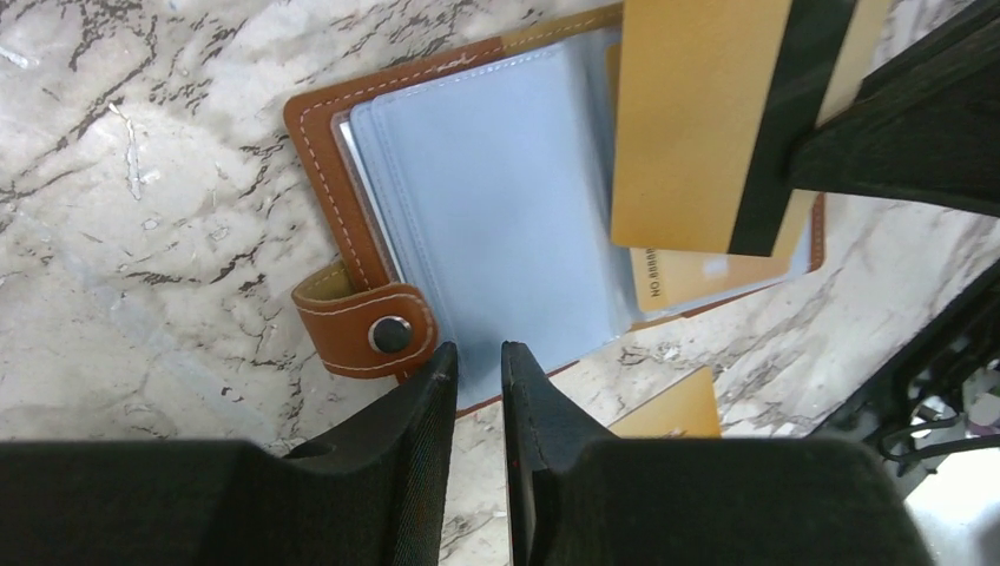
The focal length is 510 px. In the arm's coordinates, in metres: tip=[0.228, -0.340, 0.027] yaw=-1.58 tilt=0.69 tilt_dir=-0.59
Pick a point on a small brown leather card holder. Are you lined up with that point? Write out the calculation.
Small brown leather card holder: at (342, 176)
Where the gripper would land if lowered vertically: (478, 351)
Offset right in the picture ≈ -0.033 m
Offset up in the picture ≈ 0.052 m
Picture right, in the arm's axes = (cos(yaw), sin(yaw)) = (cos(-1.58), sin(-1.58)) = (-0.009, -1.000)
Picture up, in the arm's axes = (-sin(yaw), cos(yaw)) = (1.000, -0.009)
Move = offset right * picture right + offset up * picture up = -0.033 * (-0.009, -1.000) + 0.052 * (1.000, -0.009) = (0.052, 0.033) m
Goal = tip + move = (0.228, -0.340) + (0.052, 0.033) = (0.280, -0.307) m
Length of the move = sqrt(0.052^2 + 0.033^2) = 0.062 m
Lined up (within 0.02 m)? 0.062 >= 0.02, so no
